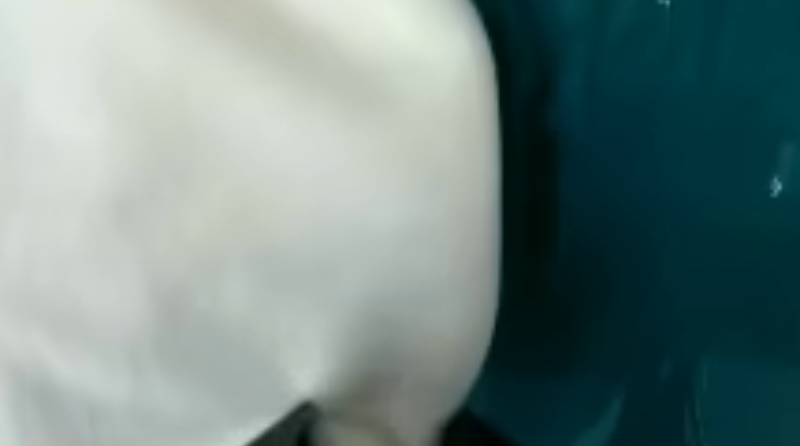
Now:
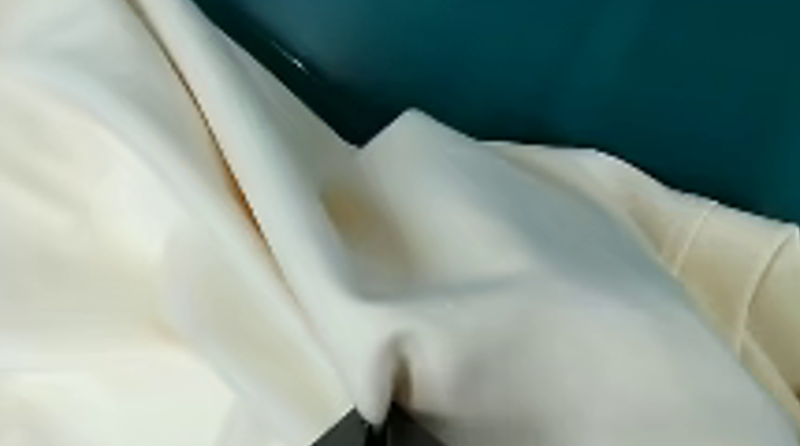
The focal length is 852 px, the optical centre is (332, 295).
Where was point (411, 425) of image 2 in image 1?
on the gripper
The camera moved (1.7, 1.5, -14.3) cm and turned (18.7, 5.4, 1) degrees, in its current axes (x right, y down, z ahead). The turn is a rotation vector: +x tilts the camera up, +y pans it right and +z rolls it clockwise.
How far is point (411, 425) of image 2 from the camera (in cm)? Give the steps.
Match in image 1: it moves with the camera, so can't triangulate
Depth ~ 15.3 cm
